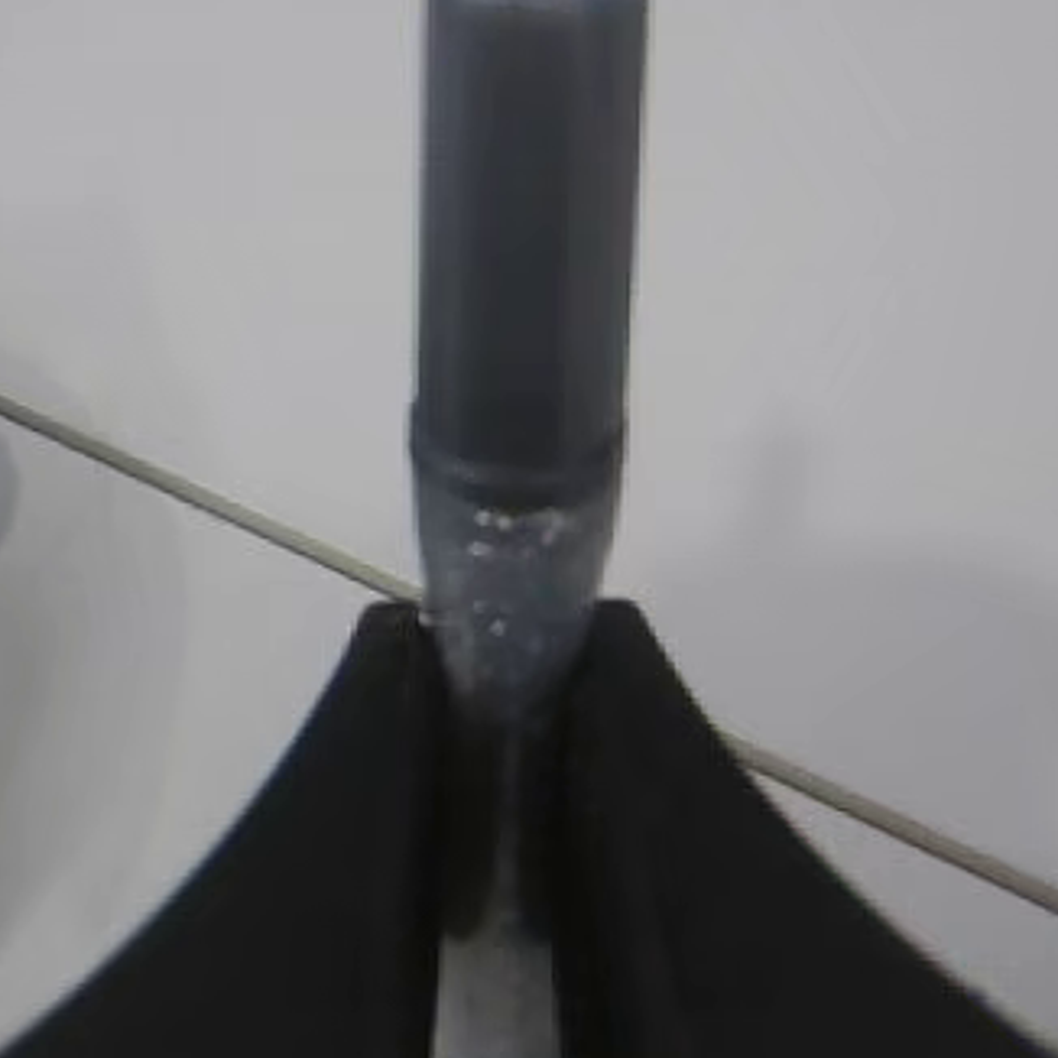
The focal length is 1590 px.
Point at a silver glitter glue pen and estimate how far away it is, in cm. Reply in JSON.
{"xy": [533, 124], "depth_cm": 8.4}
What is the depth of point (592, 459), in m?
0.095
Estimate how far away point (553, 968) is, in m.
0.117
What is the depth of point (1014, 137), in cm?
42.6
